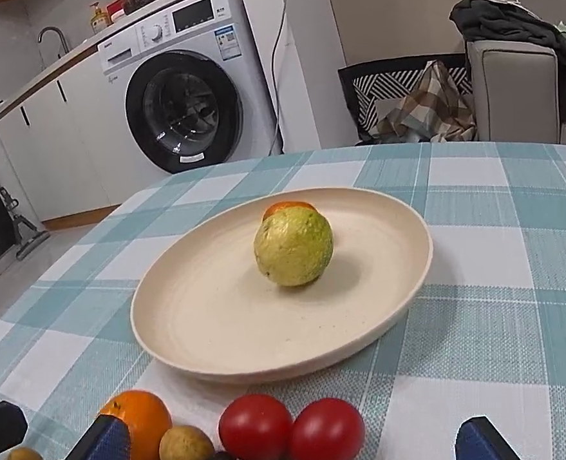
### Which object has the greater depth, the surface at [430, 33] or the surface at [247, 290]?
the surface at [430, 33]

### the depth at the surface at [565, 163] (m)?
0.33 m

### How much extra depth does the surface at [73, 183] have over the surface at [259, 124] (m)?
0.61 m

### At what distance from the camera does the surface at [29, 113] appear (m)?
1.74 m

